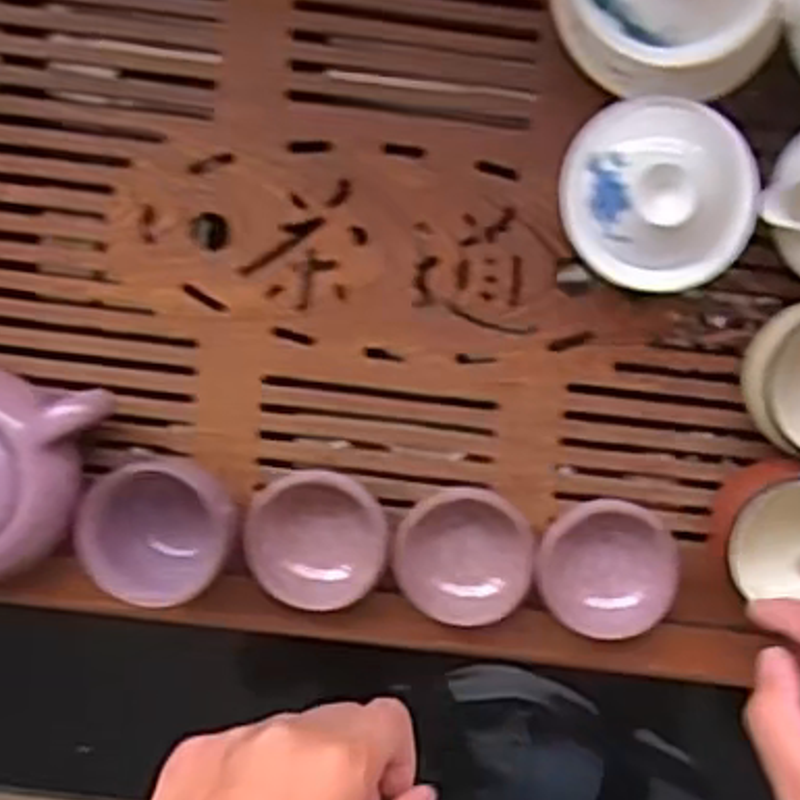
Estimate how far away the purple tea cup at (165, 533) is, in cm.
54.1
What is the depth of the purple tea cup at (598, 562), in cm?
55.9
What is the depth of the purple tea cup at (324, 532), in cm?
56.1
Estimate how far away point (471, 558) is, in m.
0.545
